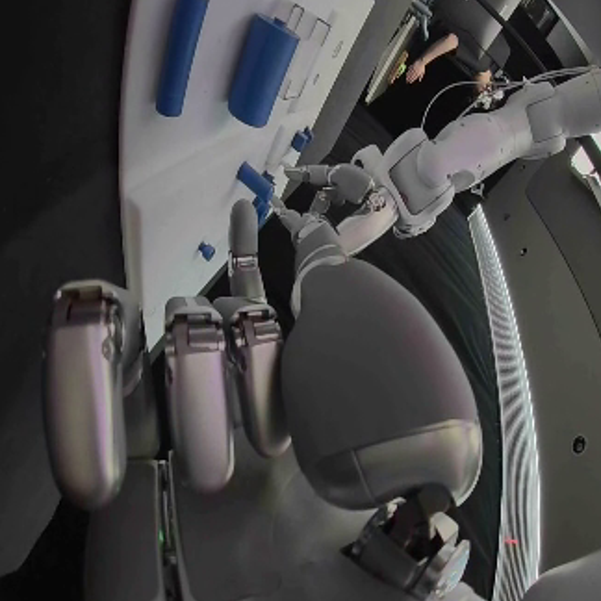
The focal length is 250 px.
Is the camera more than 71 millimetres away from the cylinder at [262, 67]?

Yes.

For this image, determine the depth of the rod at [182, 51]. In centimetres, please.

About 8.2 centimetres.

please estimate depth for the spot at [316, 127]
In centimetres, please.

About 46.1 centimetres.

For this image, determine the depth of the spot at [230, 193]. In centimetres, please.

About 23.0 centimetres.

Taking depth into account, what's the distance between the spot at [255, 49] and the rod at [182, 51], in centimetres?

About 5.9 centimetres.

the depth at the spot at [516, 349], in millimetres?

About 1695 millimetres.

